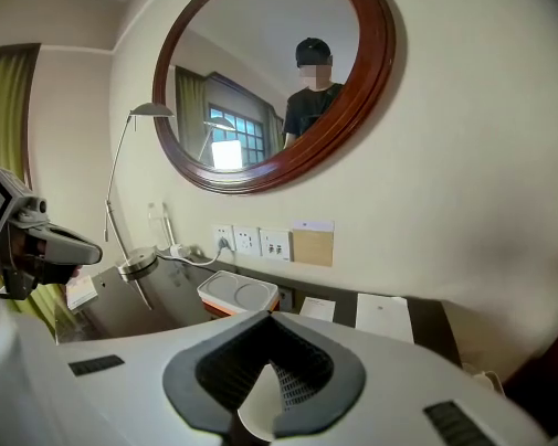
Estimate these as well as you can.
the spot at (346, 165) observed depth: 31.8 centimetres
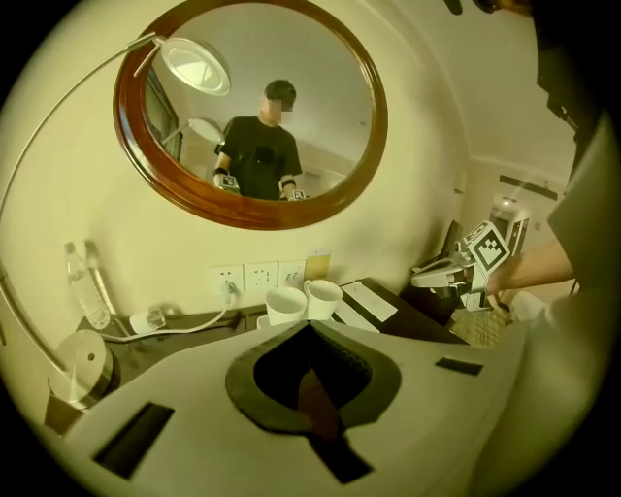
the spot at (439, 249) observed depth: 158.6 centimetres
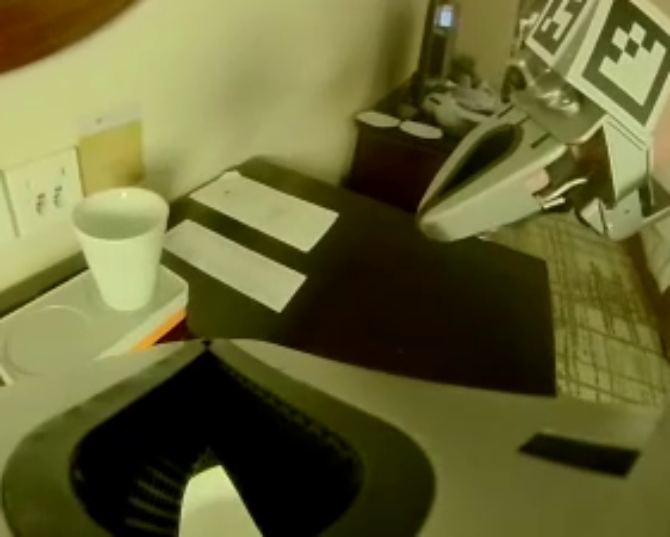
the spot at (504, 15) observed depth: 262.1 centimetres
